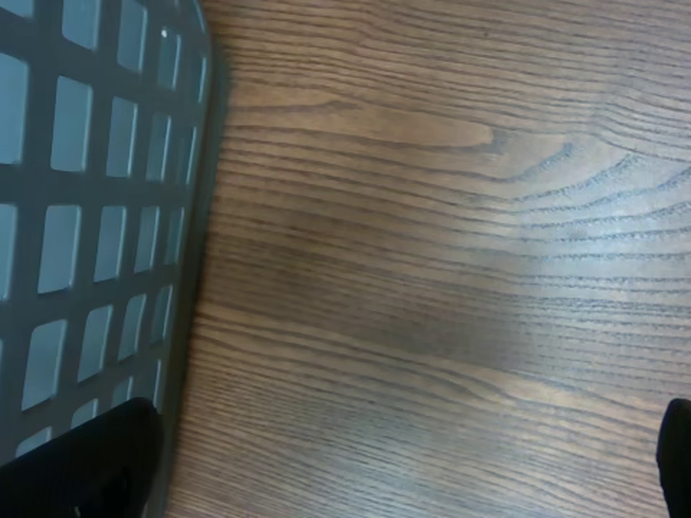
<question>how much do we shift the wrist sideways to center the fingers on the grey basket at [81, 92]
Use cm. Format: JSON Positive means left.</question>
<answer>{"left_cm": 9.6}</answer>
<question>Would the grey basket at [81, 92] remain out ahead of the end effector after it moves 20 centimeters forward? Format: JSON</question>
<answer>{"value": false}</answer>
